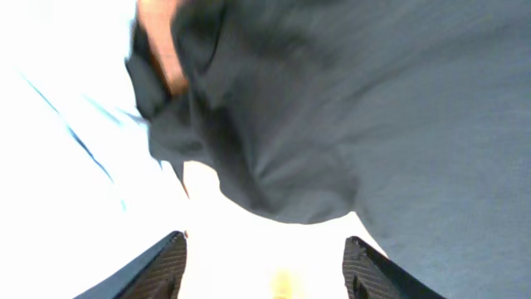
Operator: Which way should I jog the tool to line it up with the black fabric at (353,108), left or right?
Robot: right
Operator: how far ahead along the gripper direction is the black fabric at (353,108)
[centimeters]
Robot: approx. 11.0 cm
